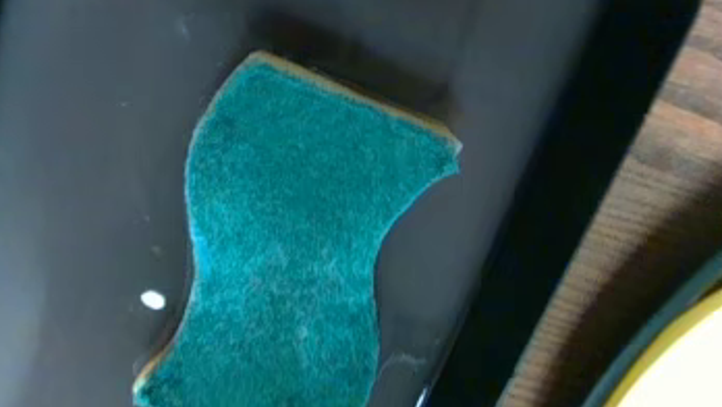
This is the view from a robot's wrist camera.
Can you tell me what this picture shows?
A teal sponge with curved sides lies on a dark, tray-like surface, with a brown wood-grain surface beside it.
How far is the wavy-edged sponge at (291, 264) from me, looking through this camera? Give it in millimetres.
199 millimeters
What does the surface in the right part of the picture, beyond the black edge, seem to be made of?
It looks like wood, or something with a wood-grain finish.
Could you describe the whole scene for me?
A teal scrubbing sponge with curved sides and a thin tan edge lies on a dark, shiny surface that looks like a tray. To the right, past a black edge, is a brown wood-grain surface. Part of a round object with a yellow rim, a dark outer edge and a pale inside shows in the bottom right corner.
